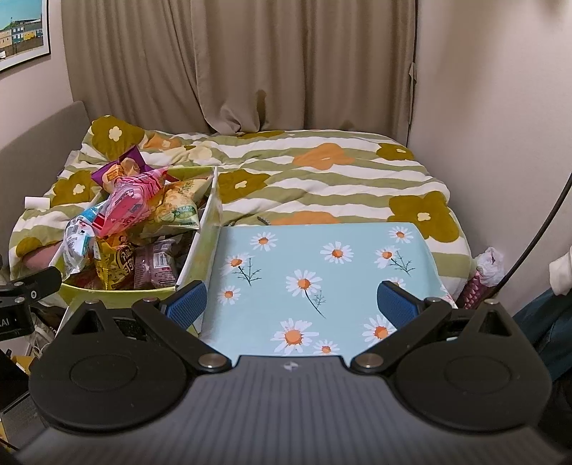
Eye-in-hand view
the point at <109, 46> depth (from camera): 1.065 m
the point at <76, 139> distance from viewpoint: 1.178 m
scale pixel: not visible
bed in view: true
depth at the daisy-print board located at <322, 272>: 0.457 m
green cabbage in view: false
